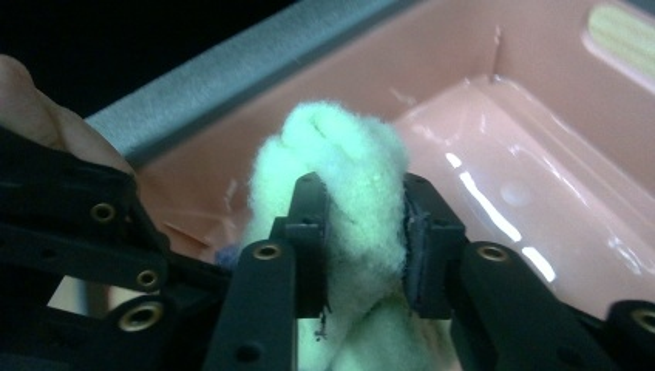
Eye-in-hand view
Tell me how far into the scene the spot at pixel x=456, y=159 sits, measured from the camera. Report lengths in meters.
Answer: 0.209
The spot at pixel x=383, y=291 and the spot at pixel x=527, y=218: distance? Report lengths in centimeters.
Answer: 13.4
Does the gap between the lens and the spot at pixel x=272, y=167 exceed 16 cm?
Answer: No
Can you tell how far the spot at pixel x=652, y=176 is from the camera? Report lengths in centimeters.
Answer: 16.3
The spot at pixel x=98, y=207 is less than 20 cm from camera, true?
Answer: Yes
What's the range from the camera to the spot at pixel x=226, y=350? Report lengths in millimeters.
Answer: 47
